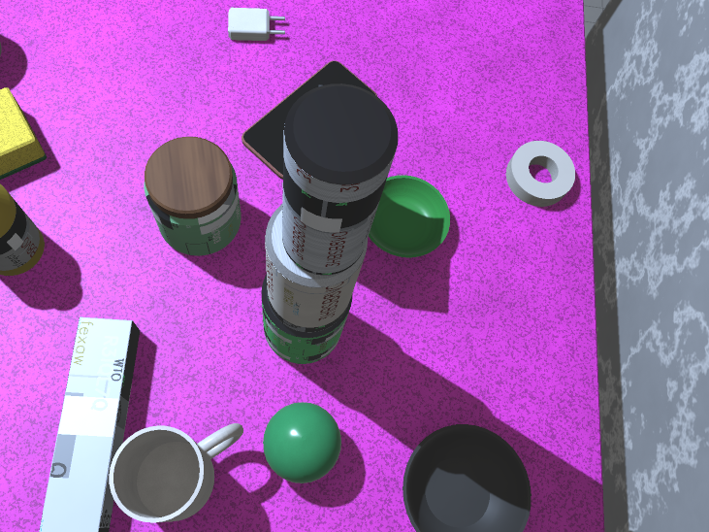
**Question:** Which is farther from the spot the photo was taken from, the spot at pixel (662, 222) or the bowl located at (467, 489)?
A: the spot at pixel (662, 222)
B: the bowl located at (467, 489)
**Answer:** A

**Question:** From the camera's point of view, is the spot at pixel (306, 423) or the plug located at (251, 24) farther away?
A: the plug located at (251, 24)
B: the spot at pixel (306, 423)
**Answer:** A

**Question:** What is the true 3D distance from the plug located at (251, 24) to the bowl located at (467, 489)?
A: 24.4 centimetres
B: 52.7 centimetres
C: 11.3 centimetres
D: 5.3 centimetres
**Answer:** B

